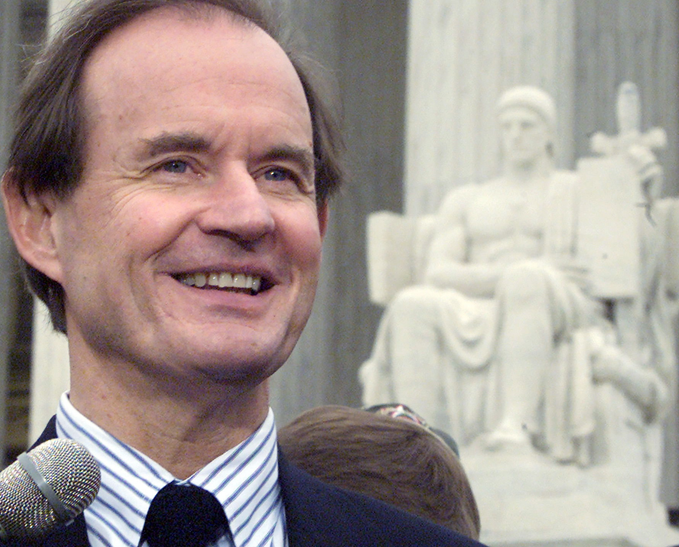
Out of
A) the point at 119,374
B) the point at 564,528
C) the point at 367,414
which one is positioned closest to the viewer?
the point at 119,374

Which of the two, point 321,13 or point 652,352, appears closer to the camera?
point 652,352

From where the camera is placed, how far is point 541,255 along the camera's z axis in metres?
25.2

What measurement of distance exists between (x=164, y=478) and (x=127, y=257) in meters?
0.36

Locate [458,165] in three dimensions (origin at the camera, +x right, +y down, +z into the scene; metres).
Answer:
(1.08, -0.98, 28.09)

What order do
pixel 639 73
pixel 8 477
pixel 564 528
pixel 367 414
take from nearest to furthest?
1. pixel 8 477
2. pixel 367 414
3. pixel 564 528
4. pixel 639 73

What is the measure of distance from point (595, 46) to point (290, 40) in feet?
95.1

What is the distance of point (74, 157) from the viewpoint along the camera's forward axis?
5.29m

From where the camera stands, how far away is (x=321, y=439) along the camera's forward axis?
7749mm

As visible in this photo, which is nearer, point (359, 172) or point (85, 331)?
point (85, 331)

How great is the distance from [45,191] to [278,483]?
25.7 inches

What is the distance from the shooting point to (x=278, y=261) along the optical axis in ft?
16.7

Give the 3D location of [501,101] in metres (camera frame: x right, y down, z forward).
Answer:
(1.36, -1.44, 25.97)

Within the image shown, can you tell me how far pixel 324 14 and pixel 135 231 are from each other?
33.3m

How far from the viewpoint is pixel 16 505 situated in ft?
13.6

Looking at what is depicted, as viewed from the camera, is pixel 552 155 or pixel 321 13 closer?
pixel 552 155

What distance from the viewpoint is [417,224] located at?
27.0 meters

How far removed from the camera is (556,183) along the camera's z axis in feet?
82.6

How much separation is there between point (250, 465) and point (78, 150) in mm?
653

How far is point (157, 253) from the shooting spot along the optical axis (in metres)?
4.95

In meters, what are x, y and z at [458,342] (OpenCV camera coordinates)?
(0.94, 0.55, 24.58)

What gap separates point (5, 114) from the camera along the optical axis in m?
38.3

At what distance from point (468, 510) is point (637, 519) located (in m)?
15.7
